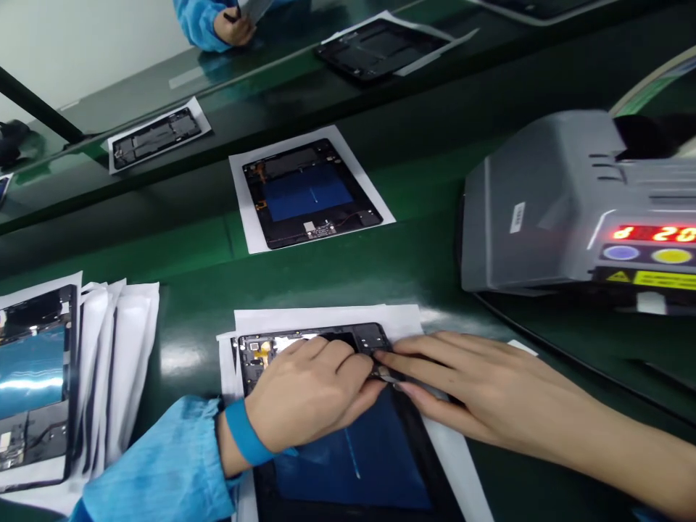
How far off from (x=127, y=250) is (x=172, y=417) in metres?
0.37

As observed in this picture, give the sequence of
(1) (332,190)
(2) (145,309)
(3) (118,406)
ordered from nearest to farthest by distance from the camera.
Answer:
(3) (118,406) < (2) (145,309) < (1) (332,190)

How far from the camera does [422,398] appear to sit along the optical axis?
218 millimetres

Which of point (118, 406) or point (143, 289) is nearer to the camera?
point (118, 406)

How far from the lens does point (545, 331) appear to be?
0.976ft

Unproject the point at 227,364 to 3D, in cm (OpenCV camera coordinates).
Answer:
(-13.2, 16.3, 24.3)

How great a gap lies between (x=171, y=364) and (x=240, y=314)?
0.13 meters

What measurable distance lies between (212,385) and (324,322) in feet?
0.54

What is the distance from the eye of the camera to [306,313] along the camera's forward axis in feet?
0.90

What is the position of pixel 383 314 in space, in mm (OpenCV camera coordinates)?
(34, 76, 285)

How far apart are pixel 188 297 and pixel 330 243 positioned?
8.87 inches

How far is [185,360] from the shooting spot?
244 mm

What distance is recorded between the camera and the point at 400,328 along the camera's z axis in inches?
11.10

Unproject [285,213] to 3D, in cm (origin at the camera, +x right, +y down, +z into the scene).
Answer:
(-8.9, -9.6, 35.0)

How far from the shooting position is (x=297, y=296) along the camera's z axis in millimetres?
289

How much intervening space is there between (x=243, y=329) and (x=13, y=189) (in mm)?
1092

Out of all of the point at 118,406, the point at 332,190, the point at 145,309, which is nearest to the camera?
the point at 118,406

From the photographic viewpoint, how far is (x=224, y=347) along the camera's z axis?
250 millimetres

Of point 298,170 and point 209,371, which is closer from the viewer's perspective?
point 209,371

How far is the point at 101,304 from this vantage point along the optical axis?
8.28 inches

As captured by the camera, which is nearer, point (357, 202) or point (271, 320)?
point (271, 320)

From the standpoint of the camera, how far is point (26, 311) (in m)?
0.18

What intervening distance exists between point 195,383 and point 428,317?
0.28 metres
